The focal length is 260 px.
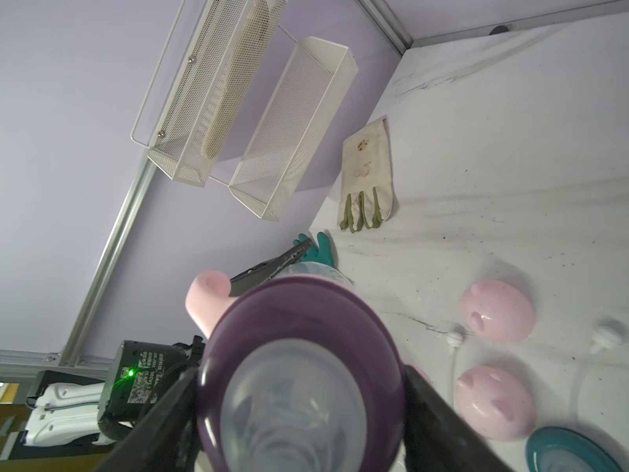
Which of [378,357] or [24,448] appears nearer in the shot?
[378,357]

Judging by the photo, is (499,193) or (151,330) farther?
(151,330)

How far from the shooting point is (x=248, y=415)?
2.79 inches

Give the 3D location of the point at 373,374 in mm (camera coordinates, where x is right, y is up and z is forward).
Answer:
(15, -35, 73)

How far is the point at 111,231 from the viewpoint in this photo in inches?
20.82

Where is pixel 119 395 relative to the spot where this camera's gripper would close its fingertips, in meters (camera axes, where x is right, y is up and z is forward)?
(-0.142, -0.064, 0.096)

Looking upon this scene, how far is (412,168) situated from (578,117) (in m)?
0.217

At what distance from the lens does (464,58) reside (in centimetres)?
49.7

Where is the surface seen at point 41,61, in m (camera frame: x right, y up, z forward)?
(-0.446, 0.264, 0.394)

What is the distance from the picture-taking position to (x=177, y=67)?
0.473 meters

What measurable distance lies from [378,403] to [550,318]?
1.110 feet

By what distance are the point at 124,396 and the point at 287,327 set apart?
203 millimetres

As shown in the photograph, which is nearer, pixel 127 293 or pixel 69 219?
pixel 69 219

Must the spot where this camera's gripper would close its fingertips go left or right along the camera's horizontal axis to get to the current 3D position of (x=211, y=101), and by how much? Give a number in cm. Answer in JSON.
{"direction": "left", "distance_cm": 15.3}

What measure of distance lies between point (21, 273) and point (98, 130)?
317 mm

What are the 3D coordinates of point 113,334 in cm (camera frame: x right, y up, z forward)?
(-49.5, -22.4, 62.0)

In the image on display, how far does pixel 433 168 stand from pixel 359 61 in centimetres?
33.7

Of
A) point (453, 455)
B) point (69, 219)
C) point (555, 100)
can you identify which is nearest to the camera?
point (453, 455)

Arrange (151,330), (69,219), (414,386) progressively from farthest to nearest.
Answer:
(151,330)
(69,219)
(414,386)

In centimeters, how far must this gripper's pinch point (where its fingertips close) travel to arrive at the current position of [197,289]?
6.6

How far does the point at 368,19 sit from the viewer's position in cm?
60.4

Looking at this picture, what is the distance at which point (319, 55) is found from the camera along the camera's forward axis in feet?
1.734

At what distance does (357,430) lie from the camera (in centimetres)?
7.1

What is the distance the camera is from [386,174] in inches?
21.41

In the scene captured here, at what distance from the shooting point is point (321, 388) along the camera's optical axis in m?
0.070

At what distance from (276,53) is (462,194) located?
43.1cm

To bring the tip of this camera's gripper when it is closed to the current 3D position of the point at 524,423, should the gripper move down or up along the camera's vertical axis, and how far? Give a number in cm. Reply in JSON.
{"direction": "down", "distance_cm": 12.5}
